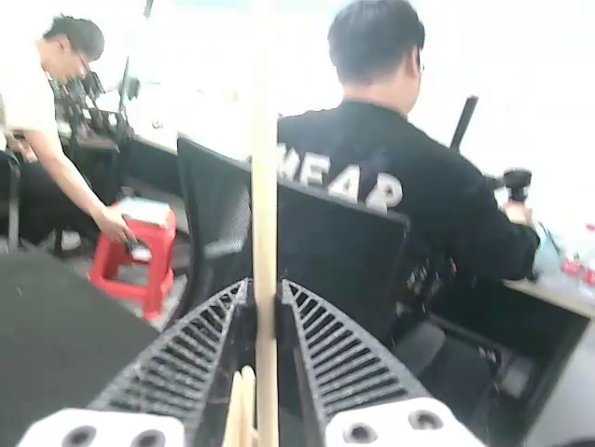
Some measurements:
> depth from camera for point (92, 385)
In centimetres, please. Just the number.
40.4
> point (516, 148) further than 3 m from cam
No
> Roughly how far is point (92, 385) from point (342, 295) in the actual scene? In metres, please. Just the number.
0.366
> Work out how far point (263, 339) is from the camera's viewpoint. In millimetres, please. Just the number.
130
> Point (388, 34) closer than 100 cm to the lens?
Yes
